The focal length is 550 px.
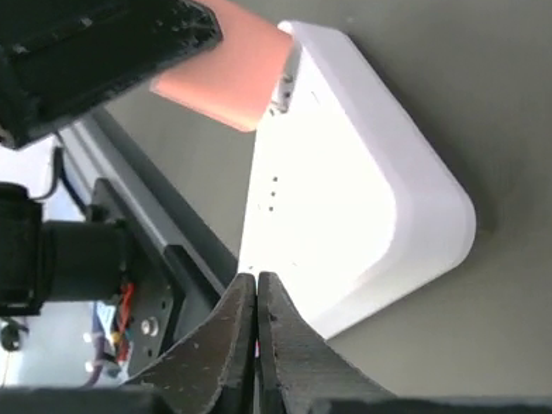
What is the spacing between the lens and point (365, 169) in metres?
0.18

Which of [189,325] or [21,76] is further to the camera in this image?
[189,325]

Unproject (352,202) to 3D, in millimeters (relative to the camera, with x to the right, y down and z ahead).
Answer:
(25, -2, 182)

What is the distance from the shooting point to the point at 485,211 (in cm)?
18.9

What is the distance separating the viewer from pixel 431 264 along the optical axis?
17.5 cm

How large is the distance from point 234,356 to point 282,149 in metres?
0.15

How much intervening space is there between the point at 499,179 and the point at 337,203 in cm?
5.5

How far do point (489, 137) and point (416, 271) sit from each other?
0.05m

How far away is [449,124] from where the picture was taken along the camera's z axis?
0.665 ft

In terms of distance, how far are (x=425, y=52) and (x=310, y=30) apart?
0.05 m

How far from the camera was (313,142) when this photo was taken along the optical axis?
20.6 centimetres

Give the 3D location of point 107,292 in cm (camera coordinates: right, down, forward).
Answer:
(-12.8, 6.5, 41.7)

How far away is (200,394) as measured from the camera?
0.07 metres

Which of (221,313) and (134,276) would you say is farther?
(134,276)

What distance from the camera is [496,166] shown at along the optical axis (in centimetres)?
18.6

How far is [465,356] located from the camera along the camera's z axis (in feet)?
0.63

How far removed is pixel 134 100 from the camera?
0.47 m

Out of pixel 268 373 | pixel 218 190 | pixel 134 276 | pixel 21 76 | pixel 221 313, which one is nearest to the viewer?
pixel 268 373

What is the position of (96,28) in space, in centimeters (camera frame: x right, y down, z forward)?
(-5.7, -5.6, 17.3)

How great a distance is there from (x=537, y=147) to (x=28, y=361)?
2.316ft

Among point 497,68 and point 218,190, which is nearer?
point 497,68

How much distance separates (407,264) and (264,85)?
0.298 ft

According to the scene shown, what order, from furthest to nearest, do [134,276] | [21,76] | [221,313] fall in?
[134,276]
[21,76]
[221,313]
